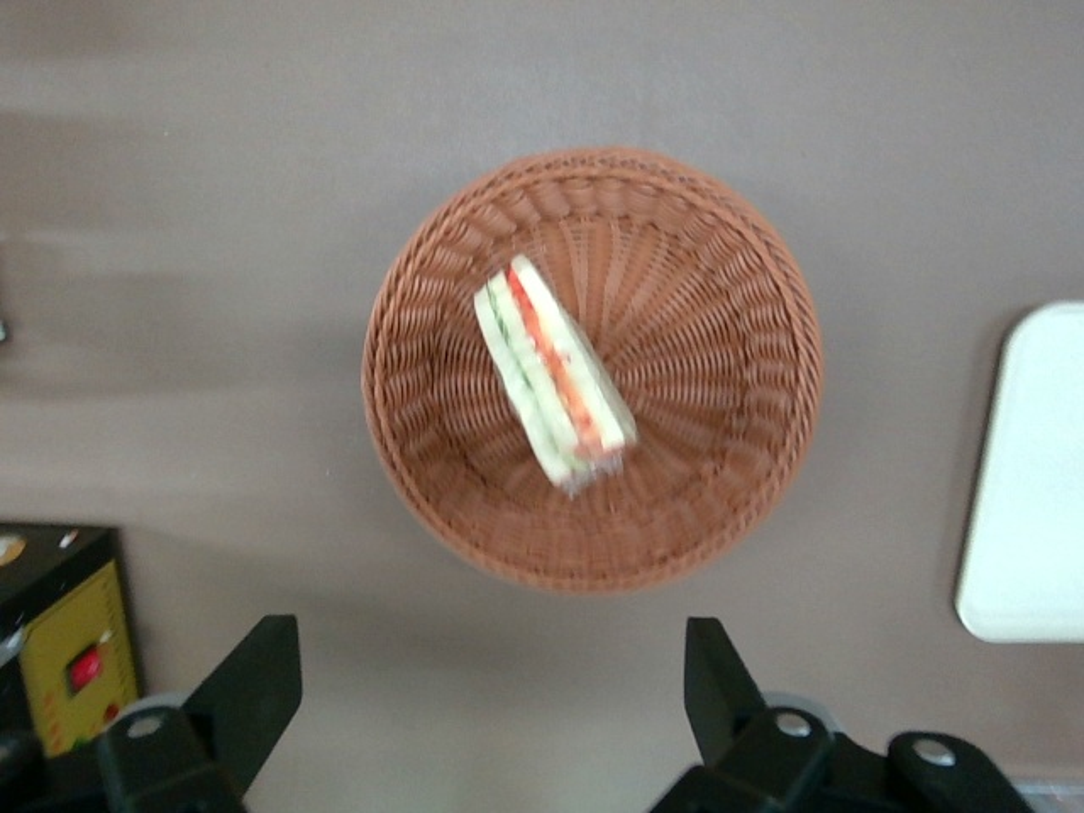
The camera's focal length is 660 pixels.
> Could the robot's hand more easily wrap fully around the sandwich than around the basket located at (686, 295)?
yes
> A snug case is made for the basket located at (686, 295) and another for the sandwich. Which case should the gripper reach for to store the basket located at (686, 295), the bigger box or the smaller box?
the bigger box
